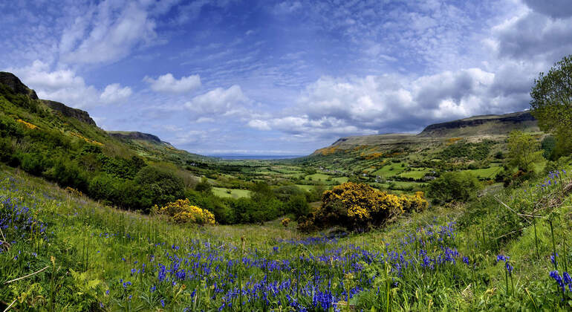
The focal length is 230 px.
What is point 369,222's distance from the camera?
13.7 meters

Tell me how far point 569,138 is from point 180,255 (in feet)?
103

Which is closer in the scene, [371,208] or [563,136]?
[371,208]

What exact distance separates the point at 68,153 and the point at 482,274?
3106 centimetres

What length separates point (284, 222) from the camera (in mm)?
22031

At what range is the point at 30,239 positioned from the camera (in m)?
3.66

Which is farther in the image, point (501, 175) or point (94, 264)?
point (501, 175)

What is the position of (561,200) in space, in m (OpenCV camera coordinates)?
(5.79, 0.95, 4.88)

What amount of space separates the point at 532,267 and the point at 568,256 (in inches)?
15.9

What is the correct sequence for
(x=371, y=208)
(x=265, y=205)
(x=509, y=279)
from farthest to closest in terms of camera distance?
(x=265, y=205)
(x=371, y=208)
(x=509, y=279)

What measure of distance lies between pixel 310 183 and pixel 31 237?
64.5m

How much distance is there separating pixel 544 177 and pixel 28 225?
16888 mm

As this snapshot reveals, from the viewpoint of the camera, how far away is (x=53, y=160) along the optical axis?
16766 millimetres

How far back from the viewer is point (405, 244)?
19.4 ft

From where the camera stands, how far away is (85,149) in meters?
25.0

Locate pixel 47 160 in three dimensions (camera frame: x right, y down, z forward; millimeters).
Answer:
(-17078, 292, 16594)

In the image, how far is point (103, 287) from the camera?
9.84 ft

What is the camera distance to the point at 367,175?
240ft

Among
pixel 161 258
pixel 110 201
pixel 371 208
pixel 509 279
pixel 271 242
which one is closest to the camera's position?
pixel 509 279

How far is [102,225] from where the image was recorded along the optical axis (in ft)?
23.8

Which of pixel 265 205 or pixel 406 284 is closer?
pixel 406 284

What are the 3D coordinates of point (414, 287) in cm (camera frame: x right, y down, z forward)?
(162, 165, 291)

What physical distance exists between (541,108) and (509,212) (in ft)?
88.7
